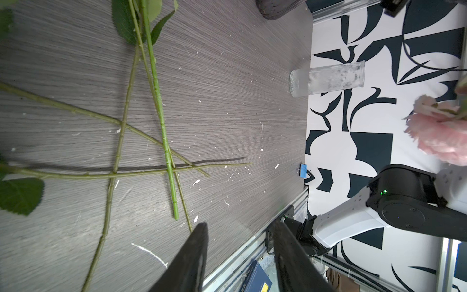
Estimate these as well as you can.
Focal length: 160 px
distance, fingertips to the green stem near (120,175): 15.8 centimetres
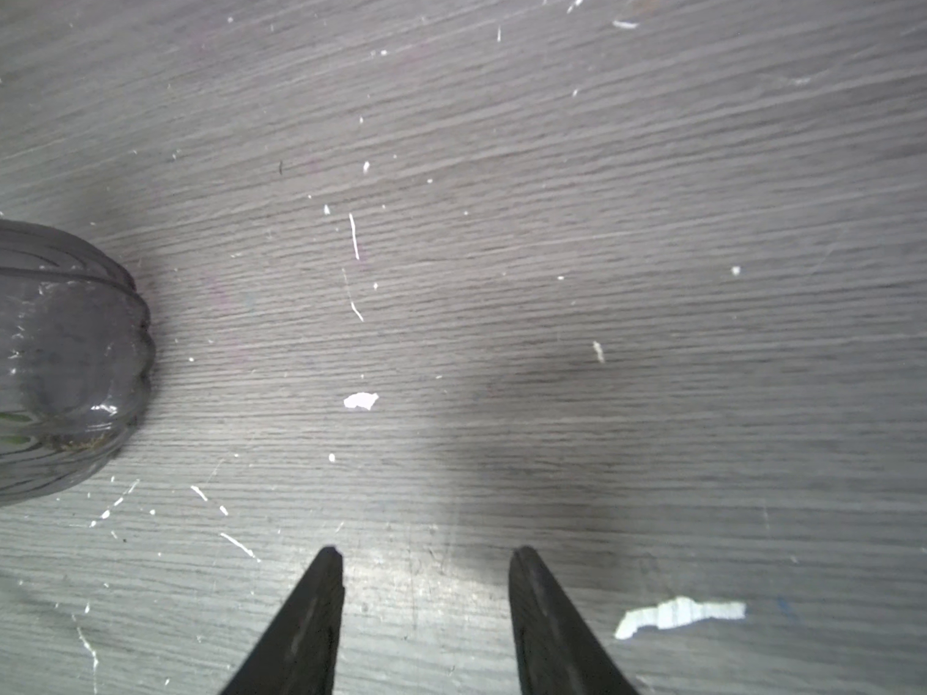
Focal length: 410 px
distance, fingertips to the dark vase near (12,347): 14.9 centimetres
